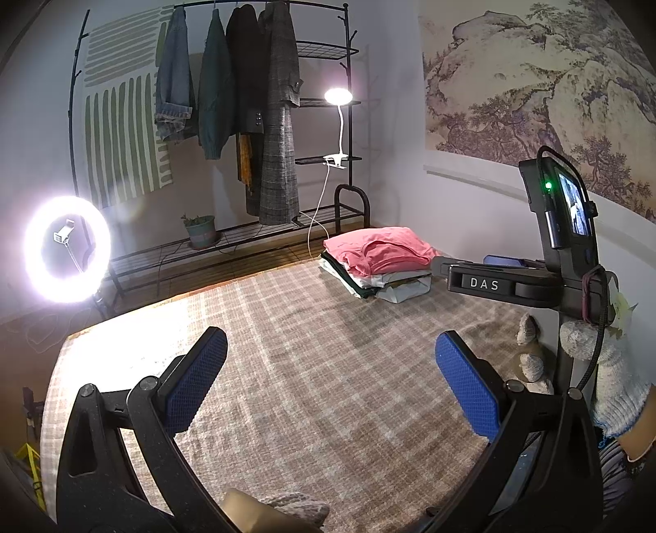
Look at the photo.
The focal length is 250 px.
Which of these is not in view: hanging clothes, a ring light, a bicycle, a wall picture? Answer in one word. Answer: Bicycle
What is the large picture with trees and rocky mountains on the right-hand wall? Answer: A landscape painting or print
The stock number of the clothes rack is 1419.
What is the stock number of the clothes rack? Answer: 1419
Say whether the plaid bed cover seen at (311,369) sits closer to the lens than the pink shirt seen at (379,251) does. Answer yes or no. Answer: Yes.
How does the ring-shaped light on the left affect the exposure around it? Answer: It is overexposed and washes out the nearby surface with bright glare.
